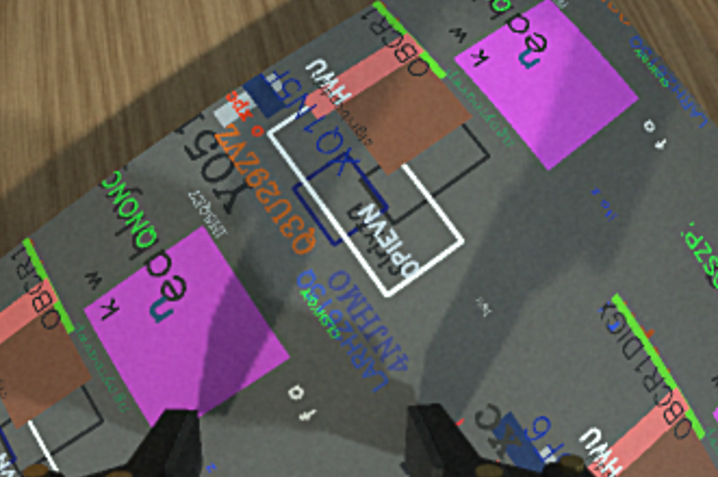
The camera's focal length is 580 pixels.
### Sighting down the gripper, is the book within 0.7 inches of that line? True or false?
False

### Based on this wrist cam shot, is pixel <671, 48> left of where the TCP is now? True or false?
False

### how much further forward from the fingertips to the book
0.7 inches

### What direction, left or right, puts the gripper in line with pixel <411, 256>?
Right

